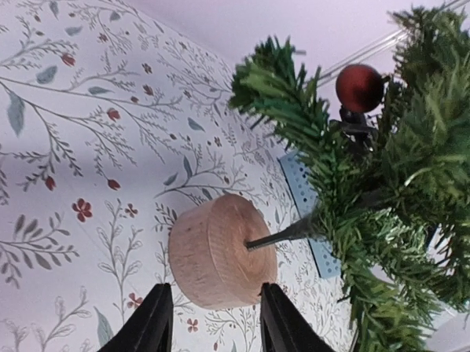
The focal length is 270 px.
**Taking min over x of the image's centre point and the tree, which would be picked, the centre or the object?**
the centre

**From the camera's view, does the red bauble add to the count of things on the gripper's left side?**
no

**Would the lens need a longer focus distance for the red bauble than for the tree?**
yes

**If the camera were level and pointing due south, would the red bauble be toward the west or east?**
west

